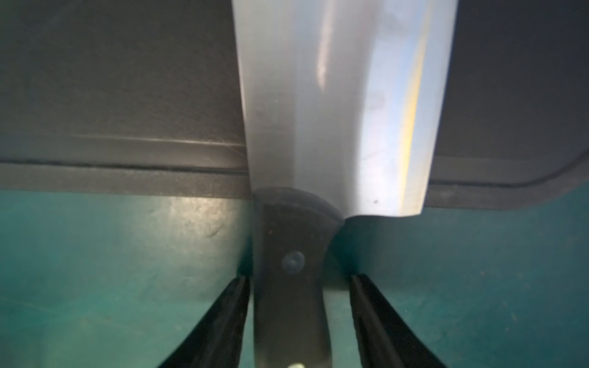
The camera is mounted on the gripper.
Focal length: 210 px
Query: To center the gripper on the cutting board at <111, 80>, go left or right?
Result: Left.
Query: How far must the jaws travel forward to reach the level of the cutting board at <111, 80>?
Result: 1.1 cm.
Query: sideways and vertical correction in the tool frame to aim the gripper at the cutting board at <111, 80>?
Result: 6.4 cm to the left, then 8.5 cm up.
